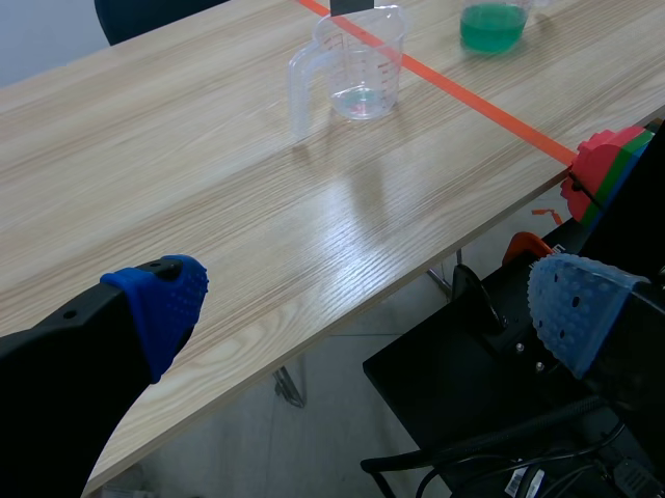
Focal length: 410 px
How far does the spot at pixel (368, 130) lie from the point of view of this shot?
43.5cm

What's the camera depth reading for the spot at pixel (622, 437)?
41.9cm

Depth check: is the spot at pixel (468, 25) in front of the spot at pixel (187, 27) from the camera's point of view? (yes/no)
yes

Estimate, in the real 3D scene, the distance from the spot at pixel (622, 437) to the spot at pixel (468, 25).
49.3cm

